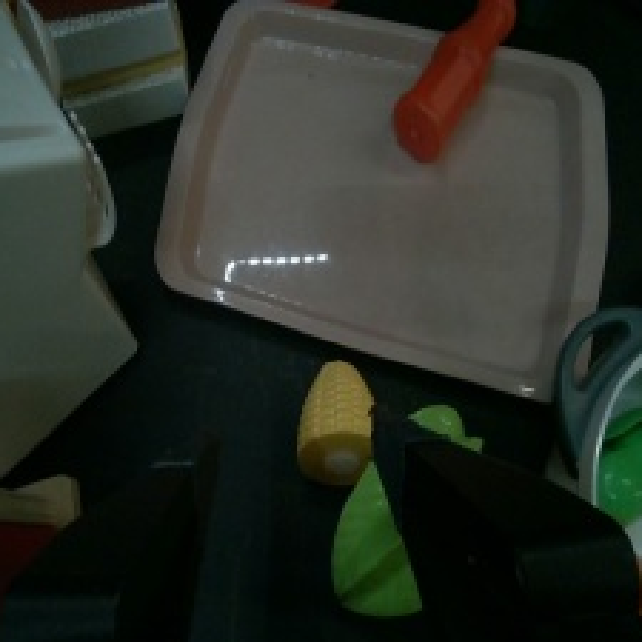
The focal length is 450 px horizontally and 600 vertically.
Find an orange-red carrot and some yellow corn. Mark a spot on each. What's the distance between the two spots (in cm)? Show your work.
Orange-red carrot: at (452, 78), depth ≈ 22.1 cm
Yellow corn: at (335, 426), depth ≈ 17.3 cm
Difference across the image ≈ 14.0 cm
Depth difference = 22.1 - 17.3 = 4.8 cm
Distance = sqrt(difference across the image^2 + depth difference^2) = sqrt(14.0^2 + 4.8^2) = 14.8 cm
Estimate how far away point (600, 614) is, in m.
0.072
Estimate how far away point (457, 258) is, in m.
0.228
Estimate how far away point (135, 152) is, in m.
0.256
